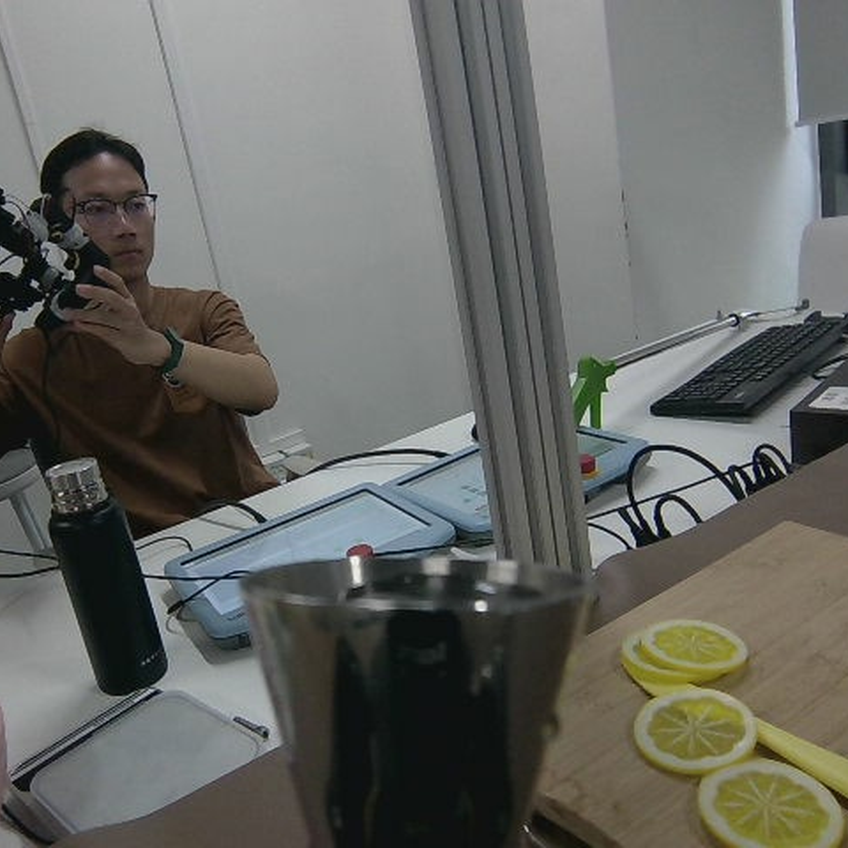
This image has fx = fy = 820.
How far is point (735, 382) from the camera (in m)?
1.211
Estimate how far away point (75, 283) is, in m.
1.045
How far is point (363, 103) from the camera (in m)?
2.584
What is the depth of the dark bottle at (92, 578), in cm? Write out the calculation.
Physical size ≈ 6.6 cm
Endpoints: (67, 586), (138, 565)
Size in the image = √((138 - 67)² + (586 - 565)²) = 74 px
Depth = focal length · physical size / size in the image = 820 · 6.6 / 74 = 73.1 cm
